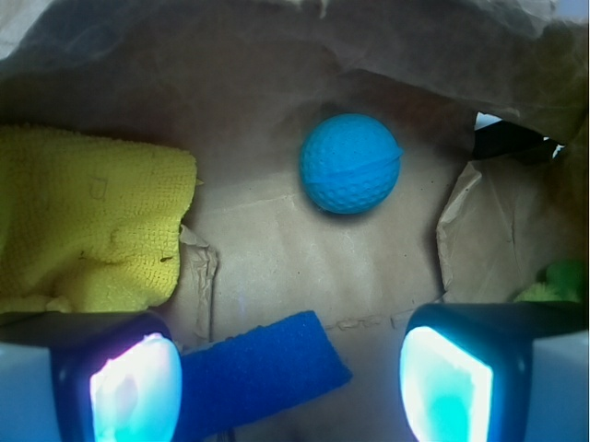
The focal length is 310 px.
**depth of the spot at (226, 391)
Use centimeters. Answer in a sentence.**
The spot at (226, 391) is at a depth of 9.6 cm.

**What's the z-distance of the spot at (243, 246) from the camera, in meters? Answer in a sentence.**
The z-distance from the camera to the spot at (243, 246) is 0.133 m.

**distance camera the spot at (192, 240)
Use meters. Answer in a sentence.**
The z-distance from the camera to the spot at (192, 240) is 0.116 m.

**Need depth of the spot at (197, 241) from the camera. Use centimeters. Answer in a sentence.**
From the viewpoint of this photo, the spot at (197, 241) is 11.9 cm away.

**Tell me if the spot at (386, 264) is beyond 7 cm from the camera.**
Yes.

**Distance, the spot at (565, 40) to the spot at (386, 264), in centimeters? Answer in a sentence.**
In the real scene, the spot at (565, 40) and the spot at (386, 264) are separated by 10.0 cm, point to point.

